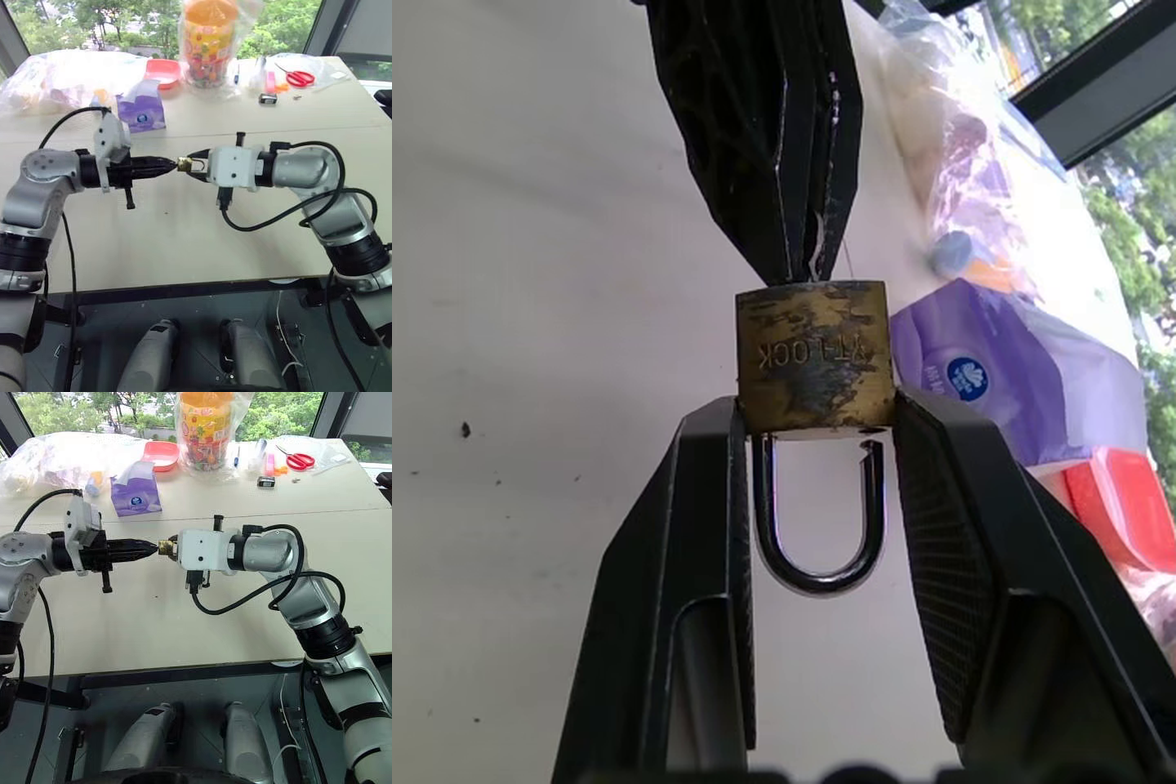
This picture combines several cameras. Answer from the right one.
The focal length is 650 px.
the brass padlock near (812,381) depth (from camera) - 0.098 m.
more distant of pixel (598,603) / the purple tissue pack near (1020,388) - The purple tissue pack near (1020,388).
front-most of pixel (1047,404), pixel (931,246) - Pixel (1047,404).
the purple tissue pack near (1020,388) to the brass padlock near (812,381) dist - 0.251 m.
